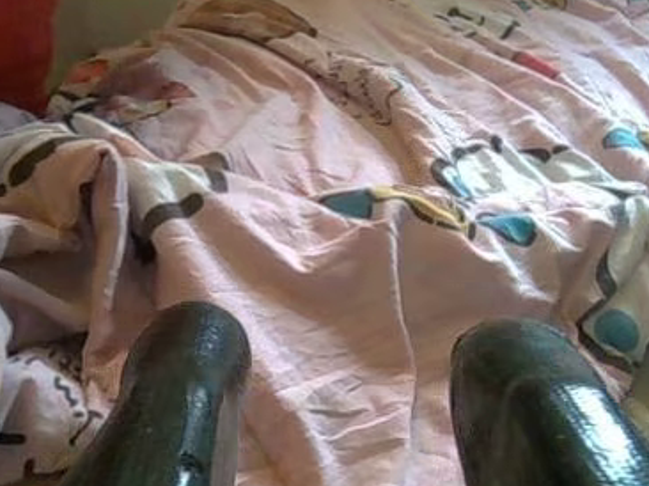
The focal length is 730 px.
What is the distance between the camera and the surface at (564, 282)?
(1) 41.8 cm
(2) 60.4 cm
1

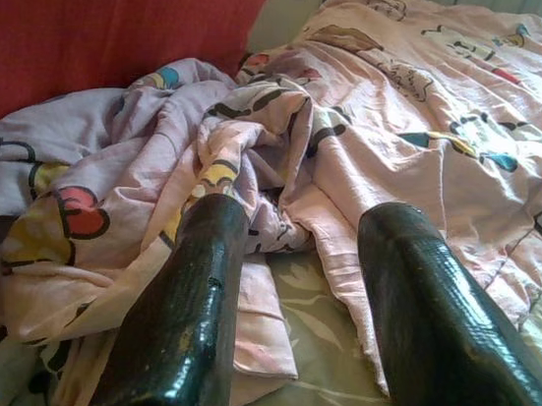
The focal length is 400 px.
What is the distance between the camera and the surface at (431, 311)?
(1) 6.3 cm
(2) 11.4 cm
1

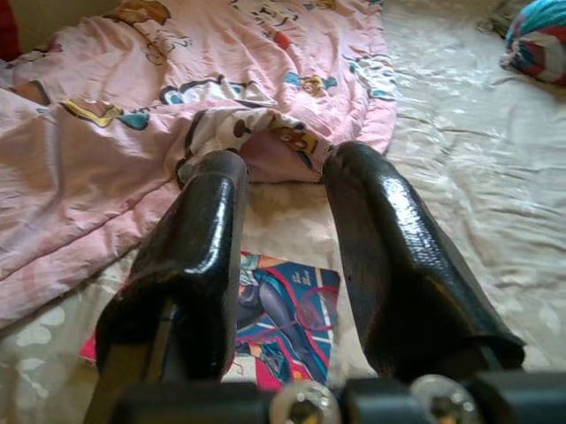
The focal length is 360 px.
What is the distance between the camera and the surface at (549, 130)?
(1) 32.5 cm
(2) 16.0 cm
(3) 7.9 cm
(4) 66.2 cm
4

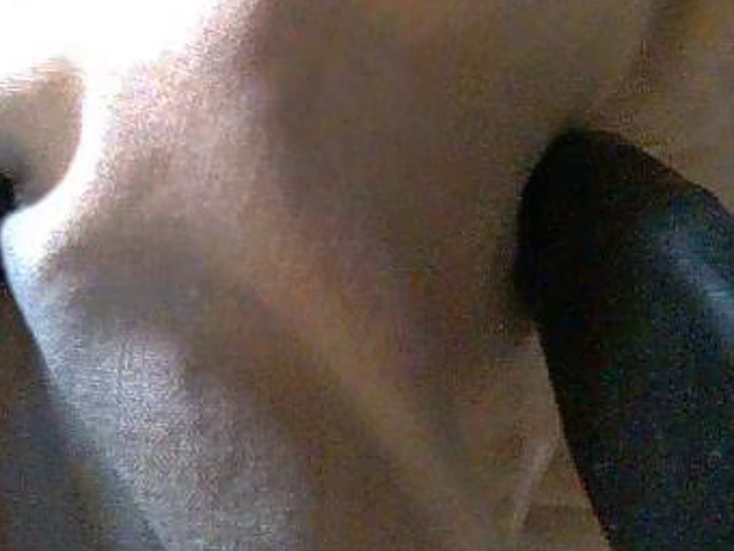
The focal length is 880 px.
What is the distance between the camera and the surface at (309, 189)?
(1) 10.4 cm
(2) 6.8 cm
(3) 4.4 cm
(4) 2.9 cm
2

